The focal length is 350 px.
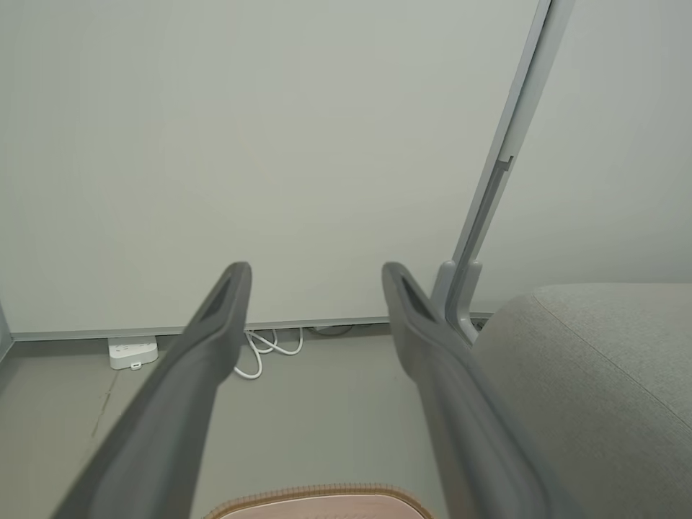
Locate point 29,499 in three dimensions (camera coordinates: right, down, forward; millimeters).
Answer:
(-464, 356, 473)

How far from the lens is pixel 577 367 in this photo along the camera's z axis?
0.472m

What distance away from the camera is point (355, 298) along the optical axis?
83.6 cm

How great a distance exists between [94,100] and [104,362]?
1.719 feet

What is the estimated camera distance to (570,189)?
860mm

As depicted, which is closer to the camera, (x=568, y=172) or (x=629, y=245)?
(x=568, y=172)

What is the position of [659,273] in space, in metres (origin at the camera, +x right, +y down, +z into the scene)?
(1.008, 0.045, 1.136)

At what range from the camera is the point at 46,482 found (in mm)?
497

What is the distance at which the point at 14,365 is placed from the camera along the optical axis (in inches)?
25.92

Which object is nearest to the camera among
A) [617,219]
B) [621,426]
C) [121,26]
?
[621,426]

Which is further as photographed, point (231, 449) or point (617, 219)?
point (617, 219)

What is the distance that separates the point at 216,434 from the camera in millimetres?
624

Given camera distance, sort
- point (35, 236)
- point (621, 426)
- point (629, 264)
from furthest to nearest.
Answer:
point (629, 264) → point (35, 236) → point (621, 426)

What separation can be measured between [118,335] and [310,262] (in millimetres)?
427

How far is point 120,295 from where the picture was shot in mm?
661

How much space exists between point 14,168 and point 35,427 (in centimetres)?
44.2

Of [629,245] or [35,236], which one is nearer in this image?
[35,236]

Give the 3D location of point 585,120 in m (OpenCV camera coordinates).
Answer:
(0.530, -0.309, 0.773)

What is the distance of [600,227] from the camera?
956 millimetres

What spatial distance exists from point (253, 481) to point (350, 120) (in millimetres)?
641

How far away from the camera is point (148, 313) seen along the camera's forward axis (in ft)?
2.295

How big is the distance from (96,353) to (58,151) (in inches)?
17.41

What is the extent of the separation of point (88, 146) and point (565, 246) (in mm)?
1100
